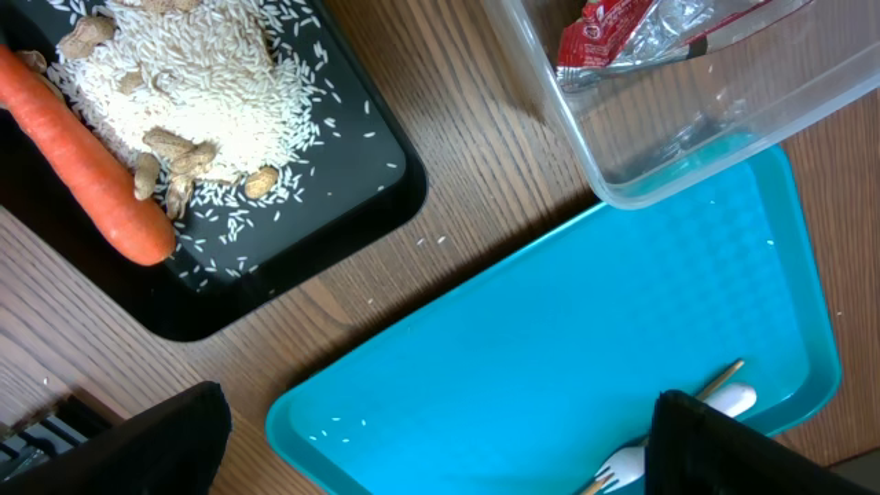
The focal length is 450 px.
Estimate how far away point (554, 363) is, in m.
0.355
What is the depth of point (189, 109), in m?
0.231
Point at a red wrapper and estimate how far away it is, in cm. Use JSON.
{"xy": [604, 33], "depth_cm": 20.8}
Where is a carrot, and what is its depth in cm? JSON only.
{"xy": [83, 151], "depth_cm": 22.7}
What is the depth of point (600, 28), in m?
0.206
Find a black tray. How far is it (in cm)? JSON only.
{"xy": [344, 206], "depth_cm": 27.8}
